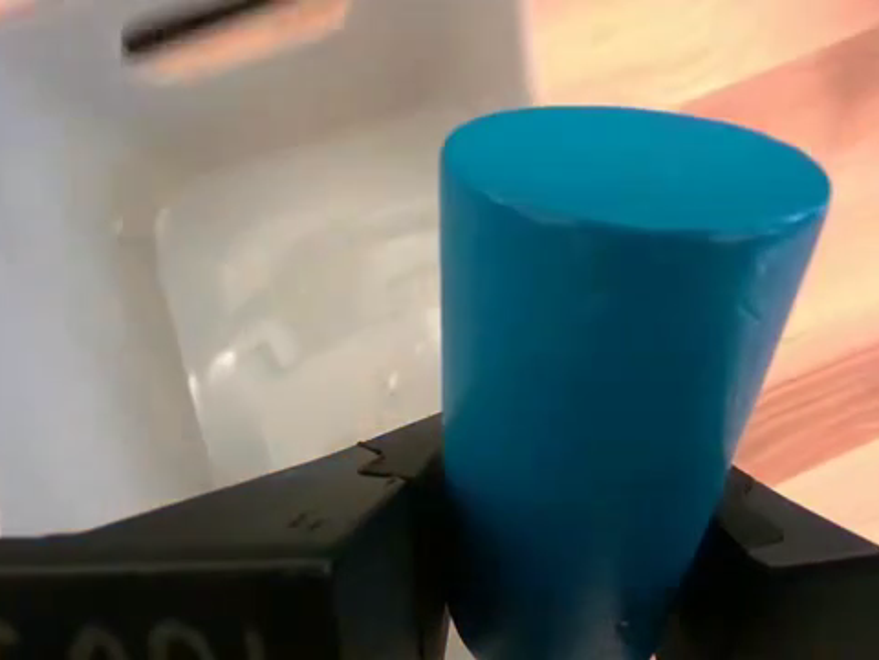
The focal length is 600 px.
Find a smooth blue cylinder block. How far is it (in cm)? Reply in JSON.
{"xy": [630, 217], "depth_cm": 4.8}
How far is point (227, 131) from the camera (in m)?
0.177
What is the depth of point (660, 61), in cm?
21.1
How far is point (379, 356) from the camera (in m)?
0.197
